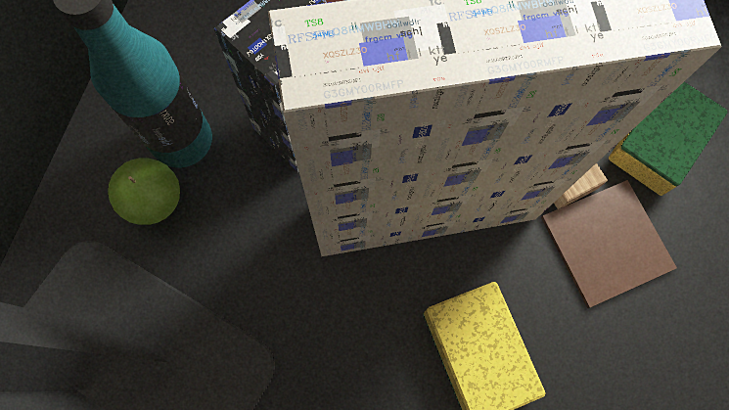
* **extra depth of the surface at 20,189 over the bottle near 135,74:** 45.1 centimetres
* **the box near 478,94 vs the surface at 80,14 farther:** The surface at 80,14
* **range to the sponge near 482,354:** 51.2 centimetres
